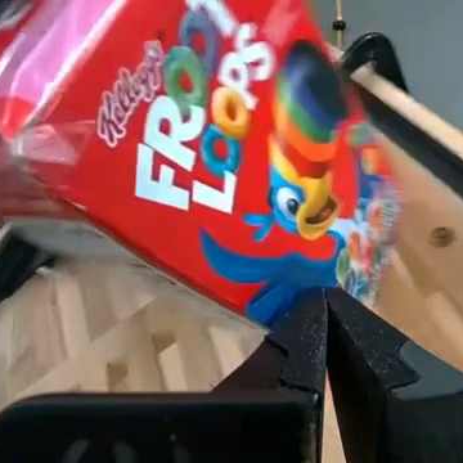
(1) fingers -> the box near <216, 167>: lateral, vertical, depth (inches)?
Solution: left 1.0 inches; up 1.4 inches; back 0.0 inches
